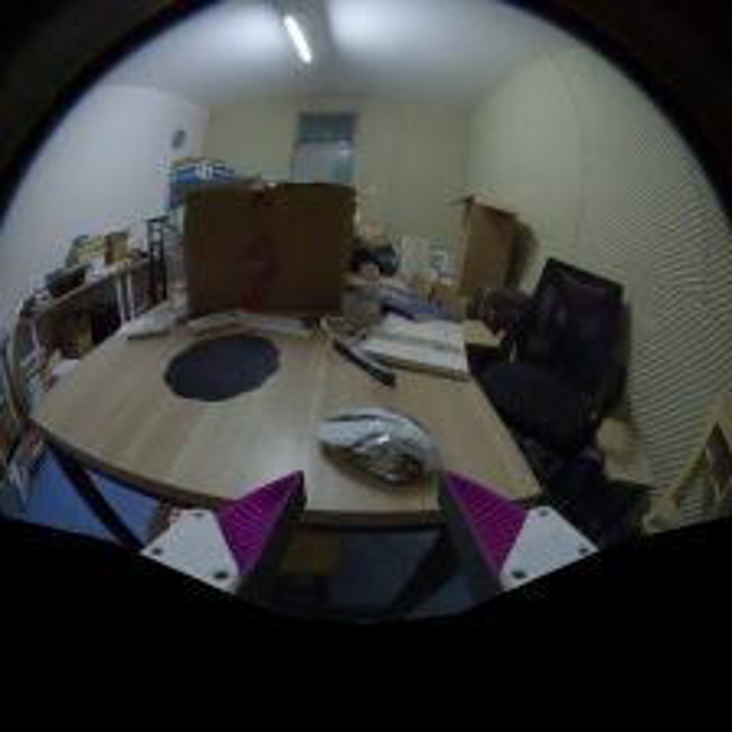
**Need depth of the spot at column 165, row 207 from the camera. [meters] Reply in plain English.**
I'd say 2.51 m.

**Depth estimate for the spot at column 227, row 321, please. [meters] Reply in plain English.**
I'd say 0.56 m.

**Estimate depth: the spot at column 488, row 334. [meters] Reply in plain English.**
1.55 m from the camera.

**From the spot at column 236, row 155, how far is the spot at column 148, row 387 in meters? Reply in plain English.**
Around 4.33 m, point to point.

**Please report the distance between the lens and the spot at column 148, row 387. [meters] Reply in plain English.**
Somewhere near 0.34 m.

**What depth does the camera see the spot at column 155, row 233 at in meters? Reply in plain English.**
Around 1.95 m.

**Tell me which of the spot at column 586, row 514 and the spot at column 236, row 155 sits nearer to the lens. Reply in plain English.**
The spot at column 586, row 514 is the nearer one.

